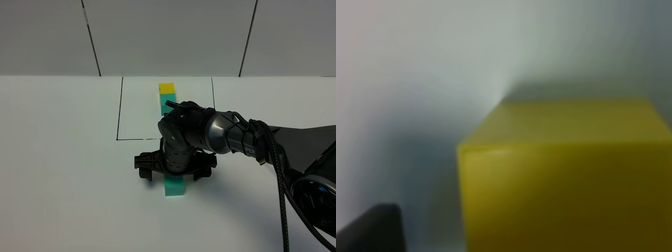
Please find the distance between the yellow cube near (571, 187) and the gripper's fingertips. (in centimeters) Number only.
3.7

